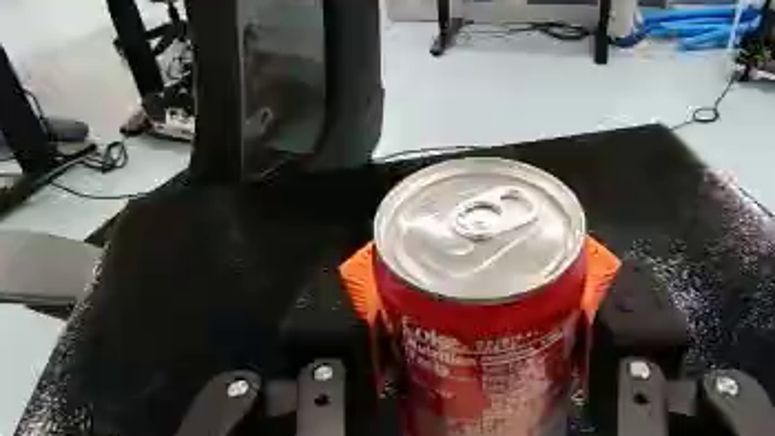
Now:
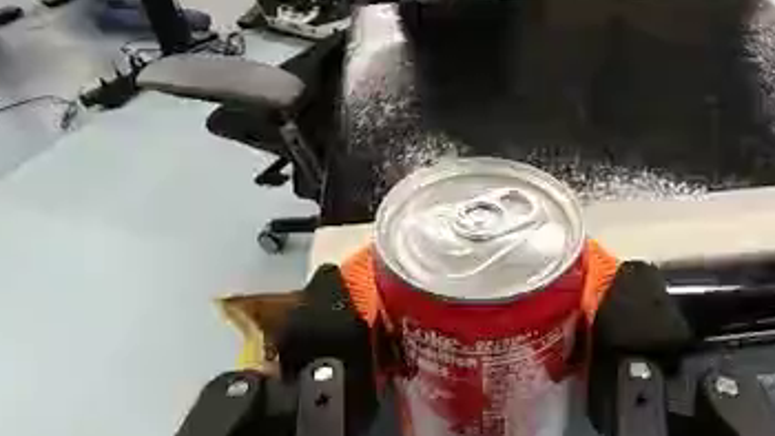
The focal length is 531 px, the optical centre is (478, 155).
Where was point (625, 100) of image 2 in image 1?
hidden
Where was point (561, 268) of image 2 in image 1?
moved
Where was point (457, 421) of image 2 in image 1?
moved
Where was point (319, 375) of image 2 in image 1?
on the gripper
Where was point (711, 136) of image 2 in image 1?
out of view
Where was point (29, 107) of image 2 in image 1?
out of view
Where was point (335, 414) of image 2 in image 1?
on the gripper
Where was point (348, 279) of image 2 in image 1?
on the gripper
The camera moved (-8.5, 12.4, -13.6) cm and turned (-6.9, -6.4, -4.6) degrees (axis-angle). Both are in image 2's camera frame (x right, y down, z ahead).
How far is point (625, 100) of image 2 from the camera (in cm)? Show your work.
Match in image 1: hidden, so can't triangulate
Depth by eye ~ 42.7 cm
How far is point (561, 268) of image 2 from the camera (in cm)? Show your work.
Match in image 1: it moved, so can't triangulate
Depth by eye ~ 12.7 cm
